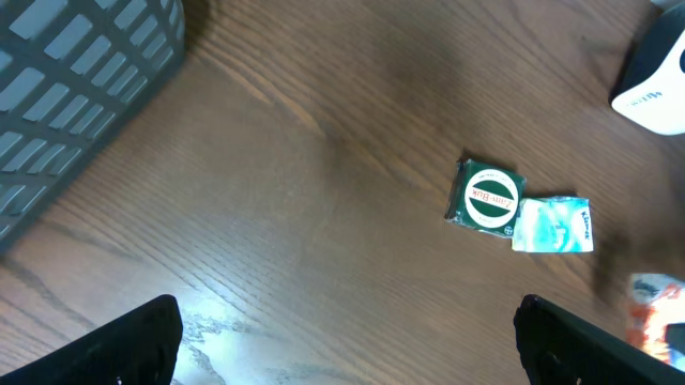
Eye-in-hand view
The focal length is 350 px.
Query: Hit the green packet located at 486,193 sideways toward the farthest side edge of the frame. Which way is that, left or right?
Result: Left
Query: Could the gripper sweep through the whole left half of the photo and hit the teal packet located at 552,228?
Result: No
Query: If you cut the picture in two and binned the half with the green packet located at 486,193, which half, left or right, did you bin?
Result: Right
